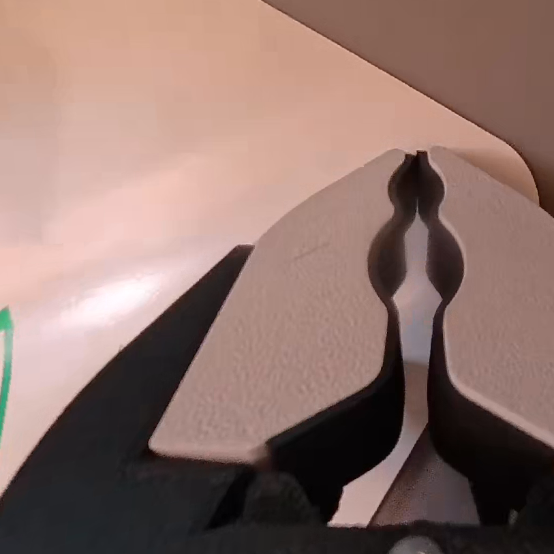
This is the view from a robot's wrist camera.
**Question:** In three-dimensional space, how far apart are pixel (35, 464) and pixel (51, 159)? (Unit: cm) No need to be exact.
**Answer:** It's about 12cm.

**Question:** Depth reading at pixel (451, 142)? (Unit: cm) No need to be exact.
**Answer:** Its depth is about 14cm.

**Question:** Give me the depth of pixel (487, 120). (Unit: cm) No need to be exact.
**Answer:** Pixel (487, 120) sits about 13cm away.

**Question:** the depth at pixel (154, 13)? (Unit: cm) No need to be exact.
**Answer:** 16cm.

